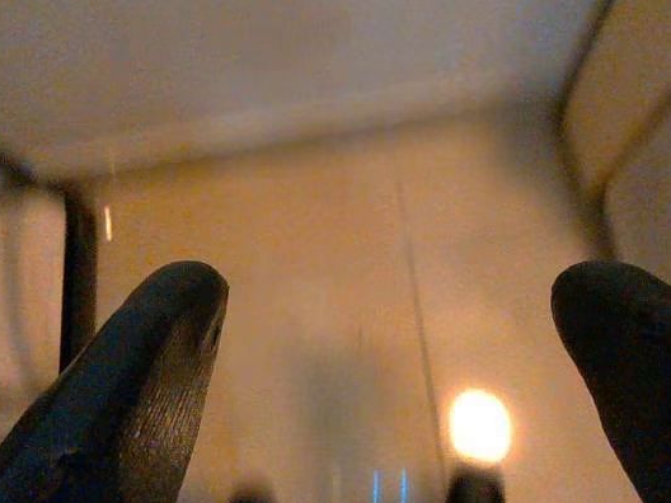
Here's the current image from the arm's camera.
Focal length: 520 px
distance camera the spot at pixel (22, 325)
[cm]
Looks like 70.1 centimeters.

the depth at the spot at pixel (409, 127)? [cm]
That's 79.6 centimeters.

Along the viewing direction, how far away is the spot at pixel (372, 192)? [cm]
About 77.0 centimeters.

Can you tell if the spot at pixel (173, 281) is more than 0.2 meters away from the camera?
nope

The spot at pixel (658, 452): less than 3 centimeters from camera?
nope

